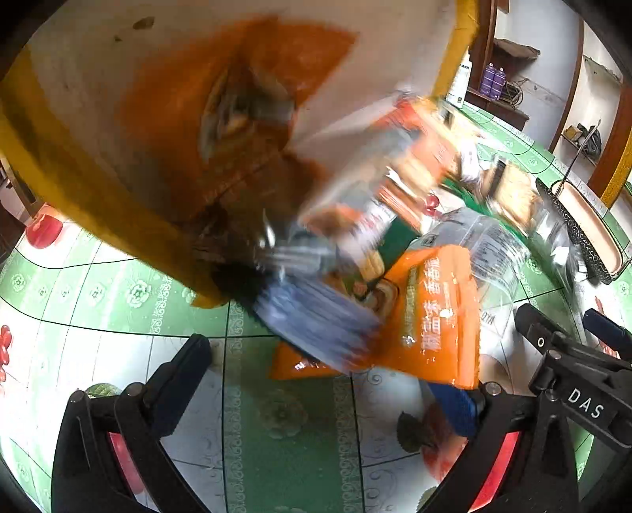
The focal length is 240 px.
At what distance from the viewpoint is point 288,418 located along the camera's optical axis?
0.303 feet

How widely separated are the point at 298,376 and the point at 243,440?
0.136ft

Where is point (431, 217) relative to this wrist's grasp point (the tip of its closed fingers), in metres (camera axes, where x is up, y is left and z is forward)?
(0.071, -0.089, 0.035)

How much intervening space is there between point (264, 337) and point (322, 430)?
0.175 ft

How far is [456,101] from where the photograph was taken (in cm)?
40.0

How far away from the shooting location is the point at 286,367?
0.323ft

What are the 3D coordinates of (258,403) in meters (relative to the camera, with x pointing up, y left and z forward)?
(-0.063, 0.025, 0.096)

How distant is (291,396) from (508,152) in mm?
468

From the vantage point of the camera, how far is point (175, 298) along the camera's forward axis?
128 mm

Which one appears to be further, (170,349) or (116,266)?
(116,266)

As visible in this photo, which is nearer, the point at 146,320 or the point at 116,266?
the point at 146,320

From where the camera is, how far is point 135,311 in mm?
121

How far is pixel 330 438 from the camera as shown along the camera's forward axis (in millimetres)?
87

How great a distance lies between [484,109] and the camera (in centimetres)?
87.9

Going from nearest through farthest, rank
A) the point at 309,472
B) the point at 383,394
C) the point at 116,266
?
1. the point at 309,472
2. the point at 383,394
3. the point at 116,266

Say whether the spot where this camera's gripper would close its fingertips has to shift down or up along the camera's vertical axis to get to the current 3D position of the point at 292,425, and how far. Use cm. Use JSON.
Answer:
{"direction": "down", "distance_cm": 3.6}

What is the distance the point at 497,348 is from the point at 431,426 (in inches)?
2.45

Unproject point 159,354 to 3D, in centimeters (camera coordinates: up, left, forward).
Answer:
(-4.9, 8.4, 10.7)

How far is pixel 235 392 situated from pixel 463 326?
9.9 centimetres

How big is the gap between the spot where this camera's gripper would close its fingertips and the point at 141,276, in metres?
0.122

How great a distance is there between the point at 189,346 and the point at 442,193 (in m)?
0.217

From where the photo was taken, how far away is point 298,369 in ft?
0.314

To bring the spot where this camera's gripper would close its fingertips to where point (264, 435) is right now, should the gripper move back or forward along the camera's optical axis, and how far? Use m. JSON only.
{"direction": "back", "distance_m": 0.043}

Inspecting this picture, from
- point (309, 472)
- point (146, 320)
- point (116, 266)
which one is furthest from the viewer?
point (116, 266)

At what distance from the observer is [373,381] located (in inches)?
4.02

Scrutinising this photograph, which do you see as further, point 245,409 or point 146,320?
point 146,320

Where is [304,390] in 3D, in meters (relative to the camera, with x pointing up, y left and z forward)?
(-0.057, 0.004, 0.100)
